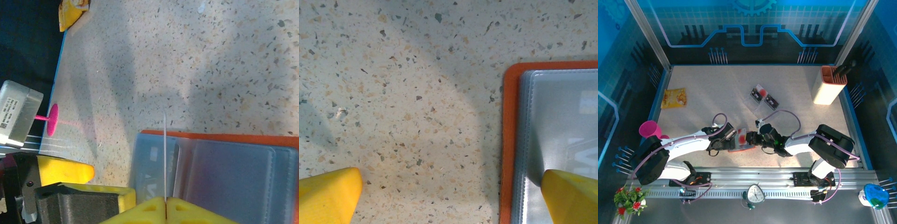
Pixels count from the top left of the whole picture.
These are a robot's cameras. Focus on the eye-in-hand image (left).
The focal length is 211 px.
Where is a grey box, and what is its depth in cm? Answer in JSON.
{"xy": [24, 99], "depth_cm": 14.0}
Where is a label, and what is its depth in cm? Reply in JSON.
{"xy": [8, 115], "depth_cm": 13.4}
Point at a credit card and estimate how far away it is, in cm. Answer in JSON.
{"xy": [165, 155], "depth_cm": 14.6}
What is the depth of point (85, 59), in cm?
36.5
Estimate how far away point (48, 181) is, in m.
0.22
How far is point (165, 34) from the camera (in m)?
0.20
